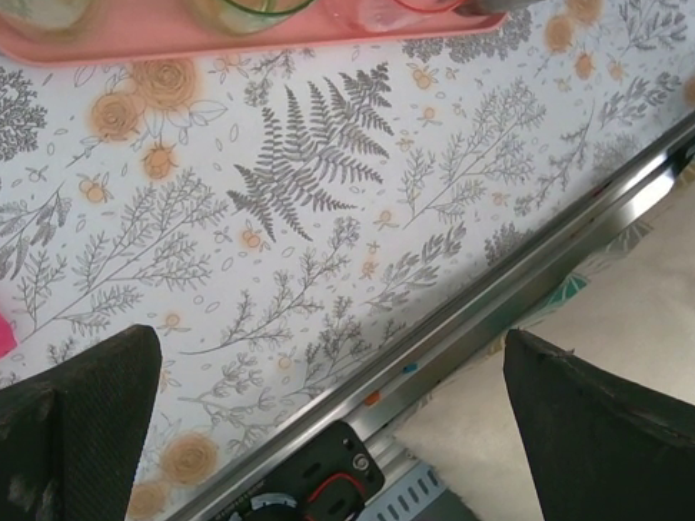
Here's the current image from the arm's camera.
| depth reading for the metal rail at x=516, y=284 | 499 millimeters |
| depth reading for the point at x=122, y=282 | 367 millimeters |
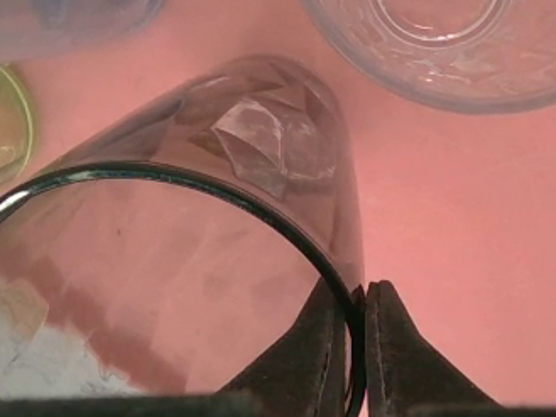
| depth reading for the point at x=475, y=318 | 282 millimeters |
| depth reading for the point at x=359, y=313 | 126 millimeters |
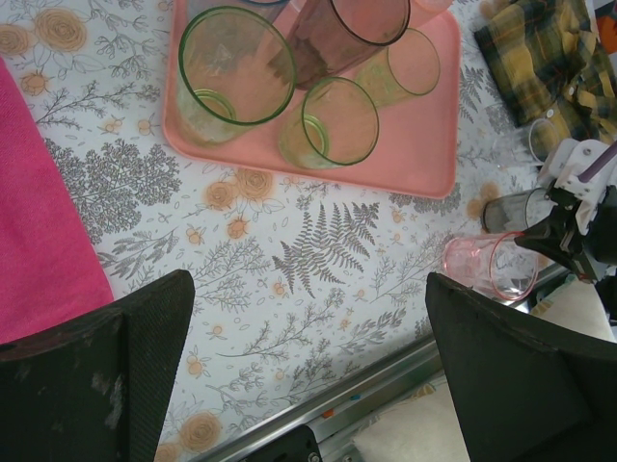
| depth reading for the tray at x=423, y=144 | 509 millimeters |
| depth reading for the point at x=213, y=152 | 388 millimeters |
